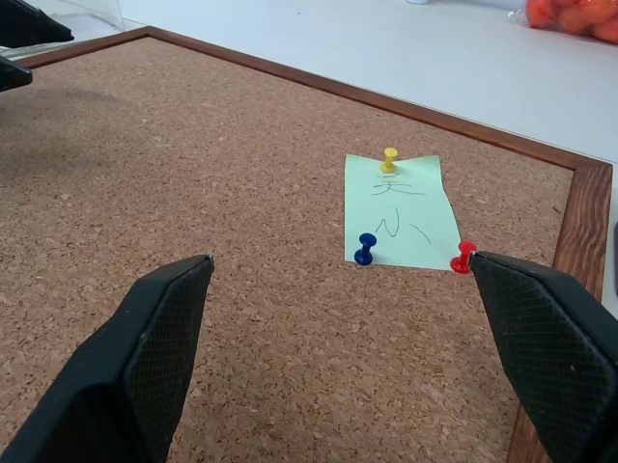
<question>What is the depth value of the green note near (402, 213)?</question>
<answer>0.175 m.</answer>
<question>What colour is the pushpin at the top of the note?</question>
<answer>The pushpin at the top of the note is yellow.</answer>
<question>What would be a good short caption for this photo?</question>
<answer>Note pinned to a cork board</answer>
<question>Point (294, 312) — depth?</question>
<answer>0.140 m.</answer>
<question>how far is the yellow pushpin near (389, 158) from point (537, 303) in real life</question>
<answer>0.133 m.</answer>
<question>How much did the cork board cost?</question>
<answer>Can't tell from the photo</answer>
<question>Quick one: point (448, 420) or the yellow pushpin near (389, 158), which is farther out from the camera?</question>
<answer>The yellow pushpin near (389, 158).</answer>
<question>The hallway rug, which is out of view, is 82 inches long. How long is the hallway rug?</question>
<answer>The hallway rug is 82 inches long.</answer>
